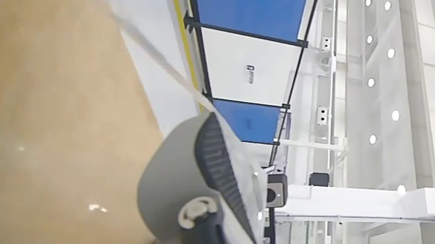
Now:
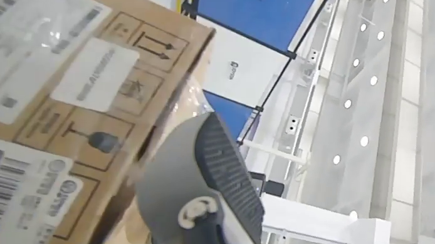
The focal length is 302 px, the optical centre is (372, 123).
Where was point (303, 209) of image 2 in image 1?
[351, 193]
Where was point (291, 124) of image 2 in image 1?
[321, 115]
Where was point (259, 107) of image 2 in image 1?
[286, 104]
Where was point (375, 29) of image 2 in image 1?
[381, 1]
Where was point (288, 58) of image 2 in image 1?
[300, 48]
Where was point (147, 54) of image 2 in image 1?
out of view
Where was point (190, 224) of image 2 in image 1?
on the gripper
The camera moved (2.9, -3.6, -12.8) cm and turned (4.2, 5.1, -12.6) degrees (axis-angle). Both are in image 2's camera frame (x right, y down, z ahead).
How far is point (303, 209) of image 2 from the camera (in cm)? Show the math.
Same point in image 1: (351, 193)
Lens distortion: small
With the camera's turn undone = (351, 193) rotated by (-4.2, -5.1, 12.6) degrees = (305, 208)
Shift in x = 305 - 303 = 2 px, too small to triangulate
Depth ≈ 483.5 cm
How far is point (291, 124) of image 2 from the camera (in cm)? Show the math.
Same point in image 1: (321, 115)
Lens distortion: small
With the camera's turn undone = (321, 115) rotated by (-4.2, -5.1, 12.6) degrees = (294, 123)
Shift in x = 294 - 291 = 3 px, too small to triangulate
Depth ≈ 634.7 cm
